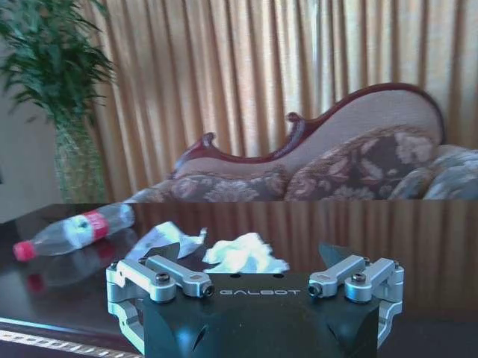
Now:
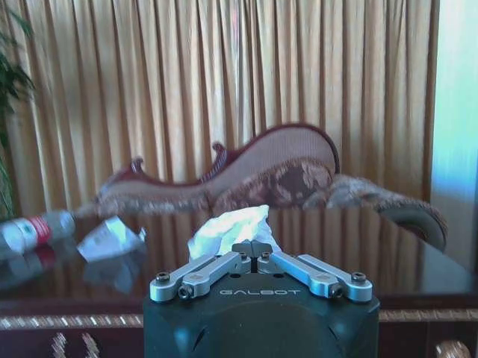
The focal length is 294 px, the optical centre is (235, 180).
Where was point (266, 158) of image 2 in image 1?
[350, 128]
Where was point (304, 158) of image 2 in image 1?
[398, 126]
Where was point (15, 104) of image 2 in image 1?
[99, 87]
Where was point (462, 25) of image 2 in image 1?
out of view
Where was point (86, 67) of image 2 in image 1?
[158, 42]
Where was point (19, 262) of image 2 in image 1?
[75, 261]
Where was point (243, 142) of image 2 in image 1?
[323, 111]
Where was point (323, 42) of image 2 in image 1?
out of view
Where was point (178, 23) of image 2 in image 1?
out of view
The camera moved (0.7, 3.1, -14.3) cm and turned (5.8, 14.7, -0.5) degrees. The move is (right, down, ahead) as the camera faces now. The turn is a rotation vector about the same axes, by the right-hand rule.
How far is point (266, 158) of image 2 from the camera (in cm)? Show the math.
Same point in image 1: (350, 128)
Lens distortion: small
With the camera's turn undone = (350, 128) rotated by (-5.8, -14.7, 0.5) degrees = (269, 161)
Parallax in x = 269 - 266 = 3 px, too small to triangulate
Depth ≈ 192.5 cm
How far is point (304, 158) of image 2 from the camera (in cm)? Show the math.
Same point in image 1: (398, 126)
Lens distortion: small
With the camera's turn undone = (398, 126) rotated by (-5.8, -14.7, 0.5) degrees = (309, 161)
Parallax in x = 309 - 304 = 5 px, too small to triangulate
Depth ≈ 175.0 cm
